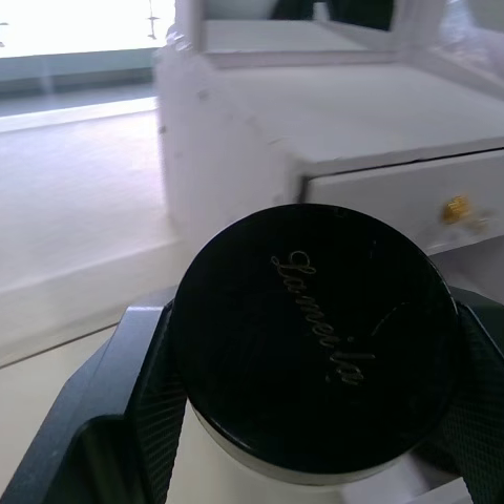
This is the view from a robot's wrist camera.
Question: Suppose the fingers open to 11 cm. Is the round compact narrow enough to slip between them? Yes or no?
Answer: Yes.

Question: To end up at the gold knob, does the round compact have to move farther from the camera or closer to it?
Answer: Farther.

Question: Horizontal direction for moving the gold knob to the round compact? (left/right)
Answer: Left.

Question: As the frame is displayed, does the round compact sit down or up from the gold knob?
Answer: Down.

